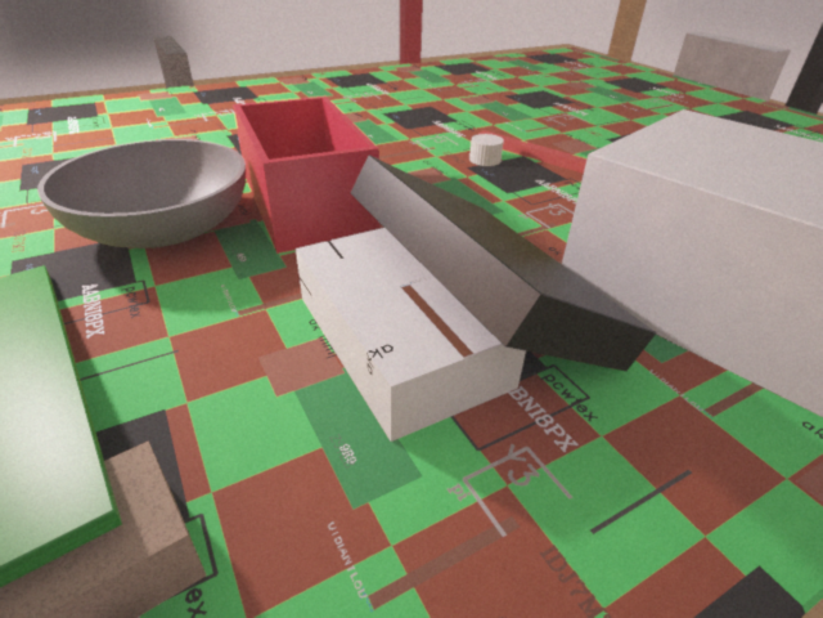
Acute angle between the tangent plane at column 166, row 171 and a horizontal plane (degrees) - 51°
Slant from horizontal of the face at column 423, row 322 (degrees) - 0°
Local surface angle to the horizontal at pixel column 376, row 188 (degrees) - 59°
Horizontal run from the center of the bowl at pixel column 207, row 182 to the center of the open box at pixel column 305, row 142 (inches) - 4.0 inches
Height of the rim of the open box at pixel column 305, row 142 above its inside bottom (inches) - 2.2 inches
